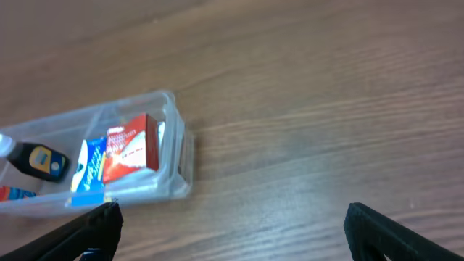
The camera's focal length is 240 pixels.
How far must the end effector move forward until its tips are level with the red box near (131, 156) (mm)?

About 197 mm

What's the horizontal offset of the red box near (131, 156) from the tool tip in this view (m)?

Left 0.132 m

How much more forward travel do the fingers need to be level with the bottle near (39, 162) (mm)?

About 255 mm

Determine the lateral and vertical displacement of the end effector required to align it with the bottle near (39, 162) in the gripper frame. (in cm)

Left 31.8 cm / down 13.8 cm

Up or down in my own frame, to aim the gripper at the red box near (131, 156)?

Down

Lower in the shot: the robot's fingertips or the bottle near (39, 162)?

The robot's fingertips

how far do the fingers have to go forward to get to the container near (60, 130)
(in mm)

About 280 mm

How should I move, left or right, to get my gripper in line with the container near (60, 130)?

Left

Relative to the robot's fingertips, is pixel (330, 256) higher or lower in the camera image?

Lower

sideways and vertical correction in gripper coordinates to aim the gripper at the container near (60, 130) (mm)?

Left 286 mm / down 93 mm

